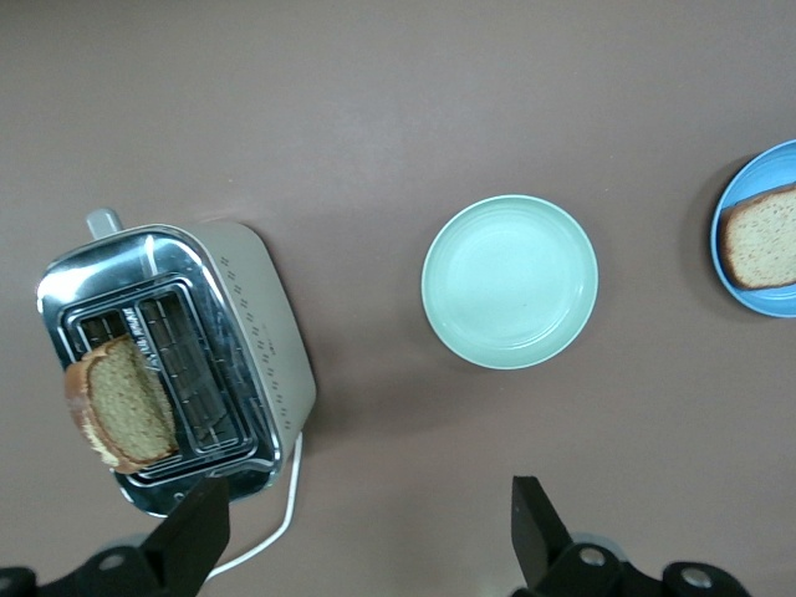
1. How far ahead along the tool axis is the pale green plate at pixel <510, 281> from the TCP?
16 in
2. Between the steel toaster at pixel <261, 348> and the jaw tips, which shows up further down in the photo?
the jaw tips
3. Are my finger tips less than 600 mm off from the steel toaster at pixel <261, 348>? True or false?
true
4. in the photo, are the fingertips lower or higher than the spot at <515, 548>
higher
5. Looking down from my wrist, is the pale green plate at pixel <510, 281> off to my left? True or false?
false
